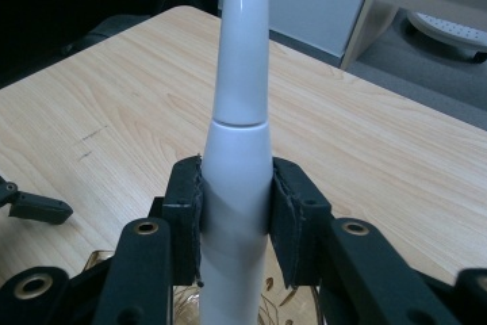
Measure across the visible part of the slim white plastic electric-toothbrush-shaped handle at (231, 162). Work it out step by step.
True size ≈ 2.1 cm
Endpoints: (202, 162), (272, 163)
Size in pixels = √((272 − 202)² + (163 − 162)²) = 70 px
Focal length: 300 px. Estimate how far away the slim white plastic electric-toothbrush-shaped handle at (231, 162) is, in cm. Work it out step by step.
Distance = focal length × true size ÷ size in pixels = 300 × 2.1 ÷ 70 = 9.0 cm
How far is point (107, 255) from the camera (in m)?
0.227
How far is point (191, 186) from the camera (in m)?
0.084
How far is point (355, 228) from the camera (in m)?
0.071
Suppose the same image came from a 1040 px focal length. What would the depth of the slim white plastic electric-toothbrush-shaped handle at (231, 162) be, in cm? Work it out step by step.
Distance = focal length × true size ÷ size in pixels = 1040 × 2.1 ÷ 70 = 31.2 cm
